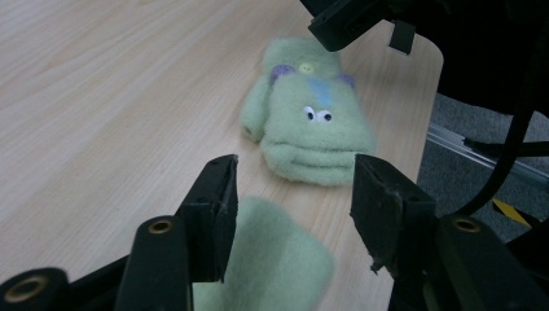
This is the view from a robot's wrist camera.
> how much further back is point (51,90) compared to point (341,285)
about 2.9 centimeters
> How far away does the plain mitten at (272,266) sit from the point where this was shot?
about 14.0 centimeters
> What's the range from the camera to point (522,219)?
about 98.5 centimeters
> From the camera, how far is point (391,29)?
about 27.0 centimeters
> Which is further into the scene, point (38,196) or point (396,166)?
point (396,166)
